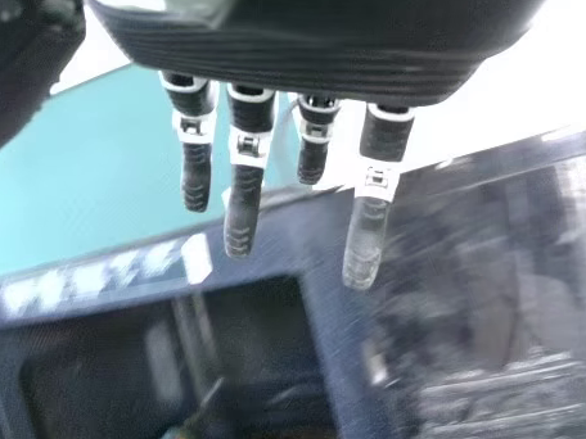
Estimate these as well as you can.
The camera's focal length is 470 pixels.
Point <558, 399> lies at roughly 6.4 inches from the camera.
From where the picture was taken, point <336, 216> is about 9.0 inches away.
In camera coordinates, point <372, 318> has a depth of 7.8 inches.
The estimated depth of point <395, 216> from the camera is 7.4 inches.
